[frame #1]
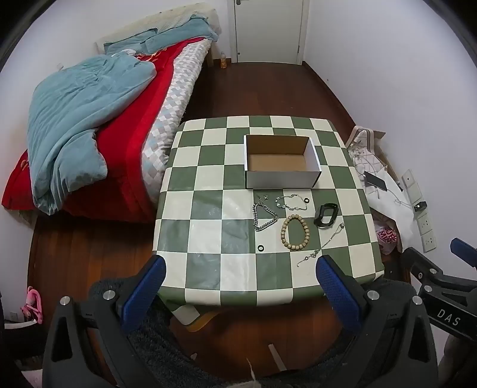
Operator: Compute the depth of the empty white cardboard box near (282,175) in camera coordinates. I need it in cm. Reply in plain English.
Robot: The distance between the lens and the empty white cardboard box near (282,175) is 39.4 centimeters.
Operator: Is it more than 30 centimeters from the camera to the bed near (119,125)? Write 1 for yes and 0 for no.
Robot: 1
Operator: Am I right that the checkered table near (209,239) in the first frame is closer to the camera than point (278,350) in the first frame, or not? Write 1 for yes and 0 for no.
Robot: 1
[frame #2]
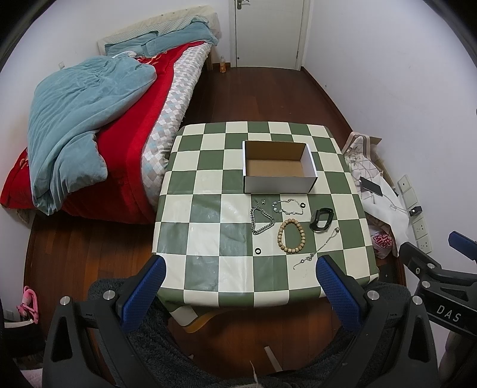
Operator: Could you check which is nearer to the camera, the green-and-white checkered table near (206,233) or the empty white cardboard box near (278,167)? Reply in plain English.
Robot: The green-and-white checkered table near (206,233) and the empty white cardboard box near (278,167) differ in depth, and the closer of them is the green-and-white checkered table.
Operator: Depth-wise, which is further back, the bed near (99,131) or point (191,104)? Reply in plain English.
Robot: In this photo, of the bed near (99,131) and point (191,104), the more distant one is point (191,104).
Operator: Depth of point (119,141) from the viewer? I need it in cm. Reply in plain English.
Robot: Point (119,141) lies at roughly 49.7 centimeters from the camera.
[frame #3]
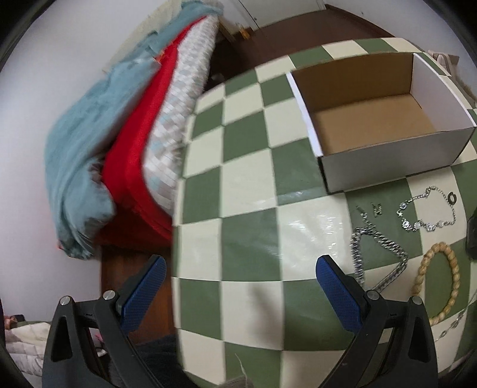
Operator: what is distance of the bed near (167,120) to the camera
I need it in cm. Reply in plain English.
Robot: The distance from the camera to the bed near (167,120) is 38.4 centimeters.
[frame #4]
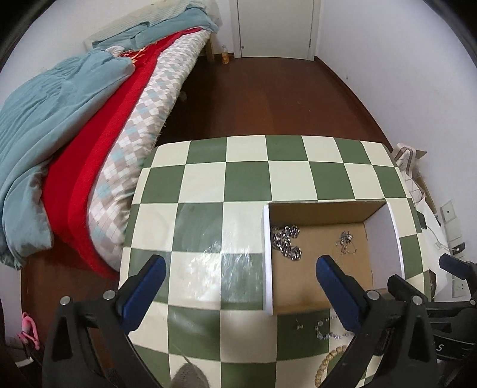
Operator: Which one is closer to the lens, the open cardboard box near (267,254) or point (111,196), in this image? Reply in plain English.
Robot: Between the open cardboard box near (267,254) and point (111,196), the one that comes first in depth is the open cardboard box near (267,254).
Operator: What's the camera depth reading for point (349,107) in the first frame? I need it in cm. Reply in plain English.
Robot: The scene depth at point (349,107) in the first frame is 112.7 centimeters.
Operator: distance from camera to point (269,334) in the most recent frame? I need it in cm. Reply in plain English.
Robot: The photo places point (269,334) in the most recent frame at a depth of 18.8 centimeters.
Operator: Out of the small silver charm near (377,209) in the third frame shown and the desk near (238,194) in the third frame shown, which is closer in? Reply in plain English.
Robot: Of the small silver charm near (377,209) in the third frame shown and the desk near (238,194) in the third frame shown, the lower depth value goes to the small silver charm.
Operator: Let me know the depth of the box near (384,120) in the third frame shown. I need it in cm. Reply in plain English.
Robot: The camera's distance to the box near (384,120) in the third frame shown comes out to 14.8 centimeters.
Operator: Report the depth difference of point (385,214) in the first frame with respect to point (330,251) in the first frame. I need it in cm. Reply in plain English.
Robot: Along the optical axis, point (385,214) in the first frame is offset behind point (330,251) in the first frame by 23.7 centimeters.
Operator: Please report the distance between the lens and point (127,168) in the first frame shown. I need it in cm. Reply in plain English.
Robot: The range from the camera to point (127,168) in the first frame shown is 47.2 centimeters.
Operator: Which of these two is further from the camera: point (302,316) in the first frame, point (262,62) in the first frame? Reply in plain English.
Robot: Ranking point (302,316) in the first frame and point (262,62) in the first frame by depth, the farther comes out as point (262,62) in the first frame.
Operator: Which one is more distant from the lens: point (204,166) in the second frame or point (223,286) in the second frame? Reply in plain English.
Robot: Depth comparison of point (204,166) in the second frame and point (223,286) in the second frame: the farther is point (204,166) in the second frame.
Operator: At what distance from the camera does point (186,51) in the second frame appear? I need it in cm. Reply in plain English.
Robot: Along the camera's viewing axis, point (186,51) in the second frame is 107.5 centimeters out.
